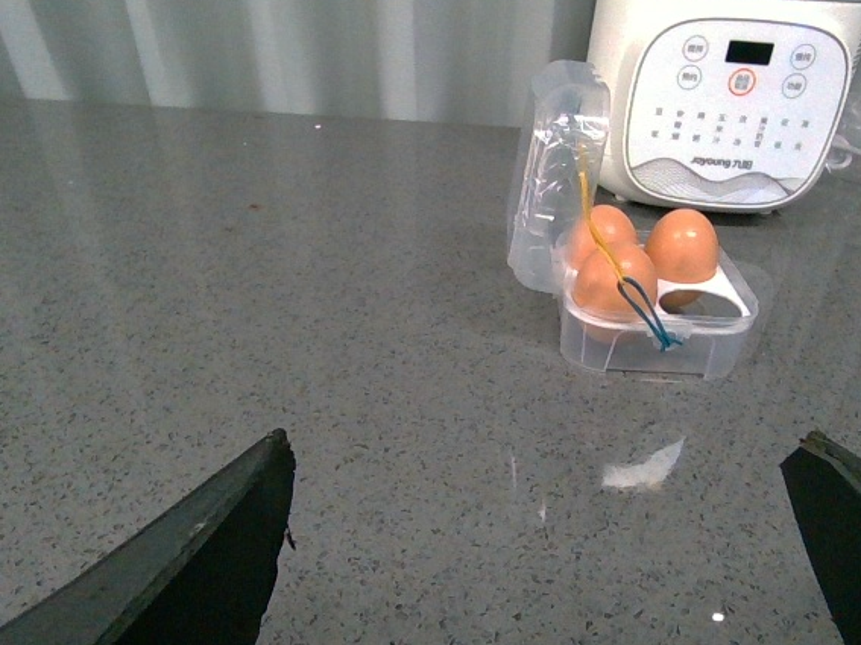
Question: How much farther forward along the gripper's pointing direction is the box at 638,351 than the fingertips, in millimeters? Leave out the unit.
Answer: 185

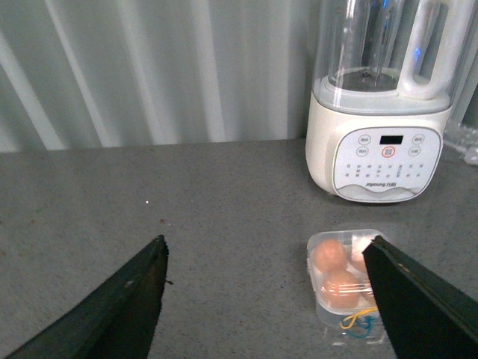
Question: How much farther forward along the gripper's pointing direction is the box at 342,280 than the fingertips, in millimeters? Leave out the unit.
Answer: 149

